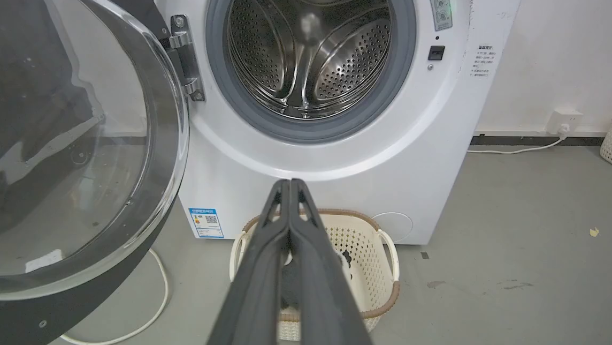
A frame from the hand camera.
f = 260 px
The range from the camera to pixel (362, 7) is 66.8 cm.
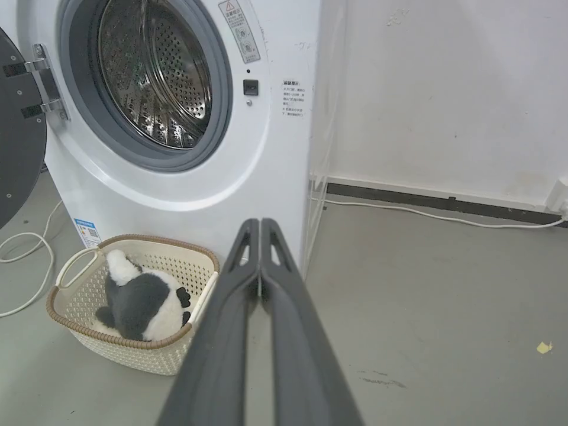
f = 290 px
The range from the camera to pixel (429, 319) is 67.1 cm.
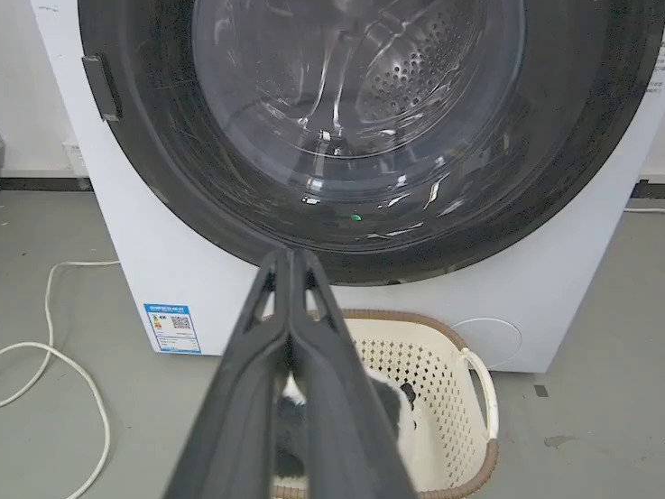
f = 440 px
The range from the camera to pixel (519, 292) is 56.7 cm.
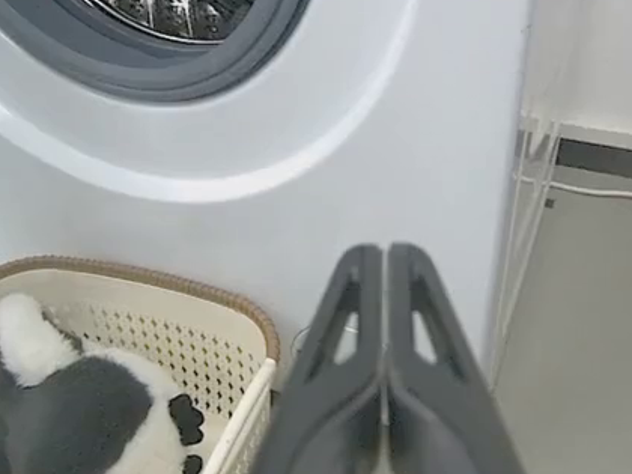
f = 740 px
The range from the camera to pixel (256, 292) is 62.5 cm.
